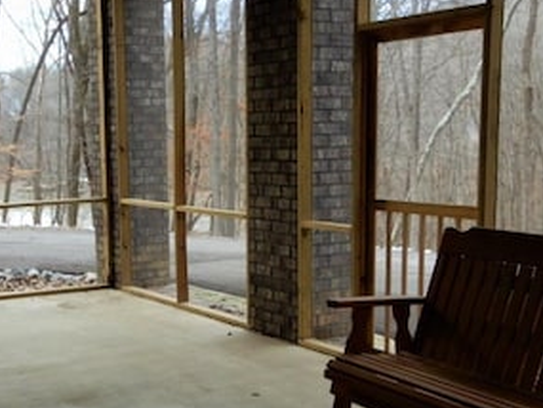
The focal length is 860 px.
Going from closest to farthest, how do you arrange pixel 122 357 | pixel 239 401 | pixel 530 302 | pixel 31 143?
pixel 530 302, pixel 239 401, pixel 122 357, pixel 31 143

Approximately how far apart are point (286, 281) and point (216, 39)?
11.1ft

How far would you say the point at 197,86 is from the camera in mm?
9476

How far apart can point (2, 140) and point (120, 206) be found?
9.31 feet

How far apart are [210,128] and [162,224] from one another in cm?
140

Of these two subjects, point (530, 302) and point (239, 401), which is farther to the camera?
point (239, 401)

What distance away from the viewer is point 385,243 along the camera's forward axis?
528 centimetres

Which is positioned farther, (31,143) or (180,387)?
(31,143)

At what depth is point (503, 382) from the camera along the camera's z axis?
3296 mm

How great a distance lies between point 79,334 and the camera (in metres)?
5.94

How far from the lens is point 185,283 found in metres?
7.01

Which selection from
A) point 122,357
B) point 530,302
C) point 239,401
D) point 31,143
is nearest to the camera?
point 530,302

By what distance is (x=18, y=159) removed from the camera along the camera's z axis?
9569 millimetres

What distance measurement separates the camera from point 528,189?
4.55m

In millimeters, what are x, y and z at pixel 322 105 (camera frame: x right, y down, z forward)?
(313, -616, 5593)

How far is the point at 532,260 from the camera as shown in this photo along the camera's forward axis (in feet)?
11.1

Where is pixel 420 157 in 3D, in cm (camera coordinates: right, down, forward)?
(85, -26, 520)

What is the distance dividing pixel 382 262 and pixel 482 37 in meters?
1.54

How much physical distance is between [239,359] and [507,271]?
7.49ft

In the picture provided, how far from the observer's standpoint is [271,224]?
5.88 metres

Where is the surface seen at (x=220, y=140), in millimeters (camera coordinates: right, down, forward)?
(-524, -636, 8669)

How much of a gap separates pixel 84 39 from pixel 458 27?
4860 mm
